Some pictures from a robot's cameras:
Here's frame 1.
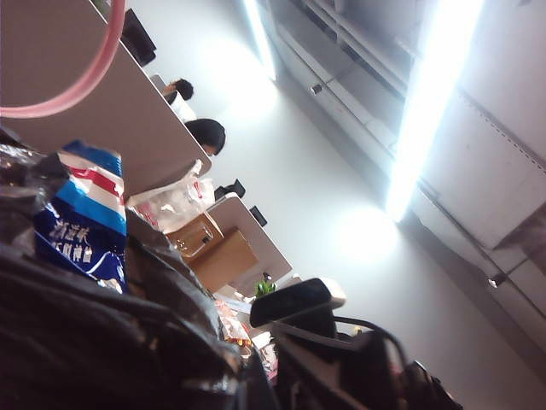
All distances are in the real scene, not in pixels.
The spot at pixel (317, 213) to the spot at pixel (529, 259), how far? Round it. A string stretched from the spot at pixel (317, 213) to the spot at pixel (529, 259) would measure 2.4 meters.
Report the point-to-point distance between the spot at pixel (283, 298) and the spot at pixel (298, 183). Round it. The spot at pixel (283, 298) and the spot at pixel (298, 183) are 5.1 meters apart.
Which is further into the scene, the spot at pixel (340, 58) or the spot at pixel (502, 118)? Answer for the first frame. From the camera's viewpoint, the farther of the spot at pixel (340, 58) and the spot at pixel (502, 118) is the spot at pixel (340, 58).
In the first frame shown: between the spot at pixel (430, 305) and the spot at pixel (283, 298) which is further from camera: Of the spot at pixel (430, 305) and the spot at pixel (283, 298), the more distant from the viewpoint is the spot at pixel (430, 305).
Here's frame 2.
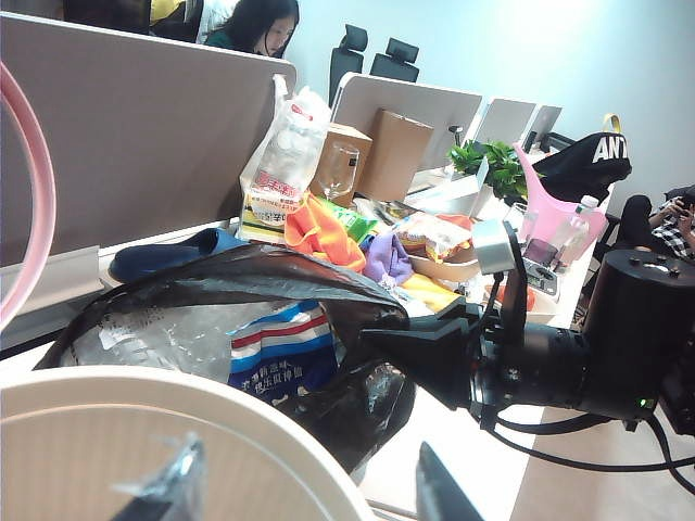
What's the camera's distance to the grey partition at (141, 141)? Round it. Seen from the camera, the grey partition at (141, 141) lies at a depth of 0.7 meters.
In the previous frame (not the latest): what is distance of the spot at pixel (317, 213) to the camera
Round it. The spot at pixel (317, 213) is at a depth of 5.2 meters.
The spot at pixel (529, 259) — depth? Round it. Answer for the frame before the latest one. From the lens, the spot at pixel (529, 259) is about 3.6 meters away.
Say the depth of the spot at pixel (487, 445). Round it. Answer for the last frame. The spot at pixel (487, 445) lies at roughly 0.7 meters from the camera.
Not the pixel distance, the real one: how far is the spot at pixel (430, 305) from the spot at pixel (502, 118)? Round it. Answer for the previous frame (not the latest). The distance of the spot at pixel (430, 305) from the spot at pixel (502, 118) is about 2.8 meters.
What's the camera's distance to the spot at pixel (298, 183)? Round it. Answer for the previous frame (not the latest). The spot at pixel (298, 183) has a depth from the camera of 5.4 meters.
